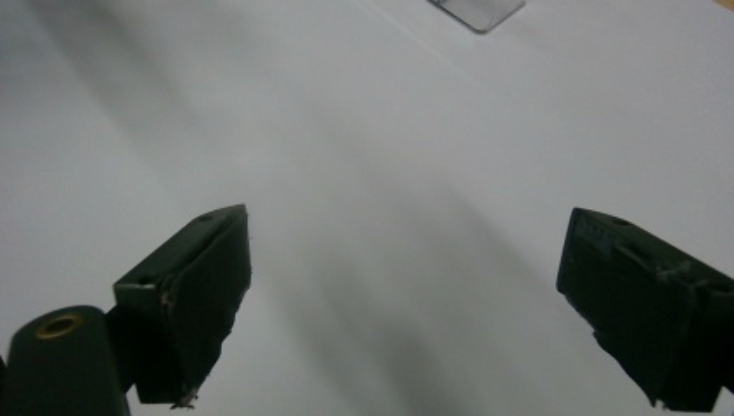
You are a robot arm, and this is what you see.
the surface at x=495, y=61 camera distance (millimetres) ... 258
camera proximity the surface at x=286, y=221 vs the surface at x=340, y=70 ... surface at x=286, y=221
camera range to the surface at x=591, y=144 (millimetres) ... 230
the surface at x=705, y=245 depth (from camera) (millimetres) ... 203
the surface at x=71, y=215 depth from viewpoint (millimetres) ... 199
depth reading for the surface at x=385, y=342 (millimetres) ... 177
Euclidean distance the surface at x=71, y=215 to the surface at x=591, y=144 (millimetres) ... 300
